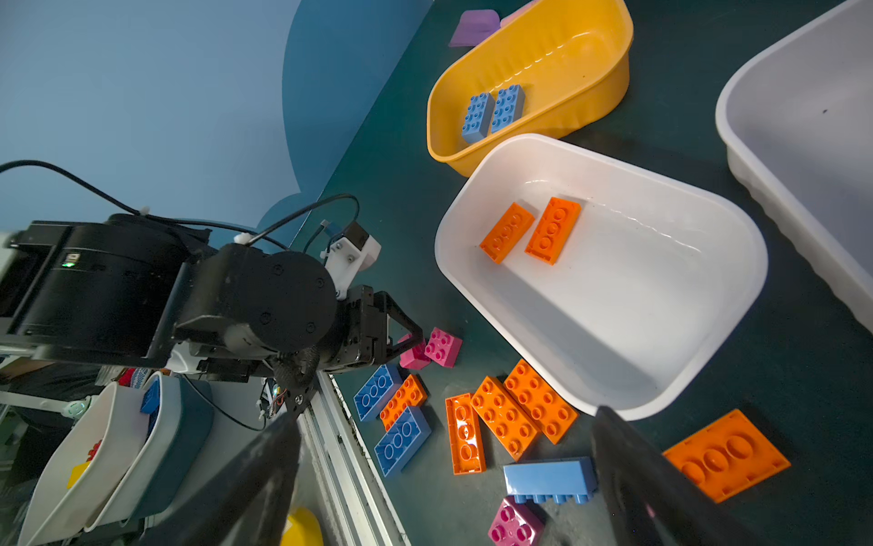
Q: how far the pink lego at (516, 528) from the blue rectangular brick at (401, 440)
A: 14 cm.
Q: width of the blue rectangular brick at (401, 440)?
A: 4 cm.
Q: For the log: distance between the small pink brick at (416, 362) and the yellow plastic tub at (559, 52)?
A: 42 cm.
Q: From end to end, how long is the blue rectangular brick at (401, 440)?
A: 7 cm.
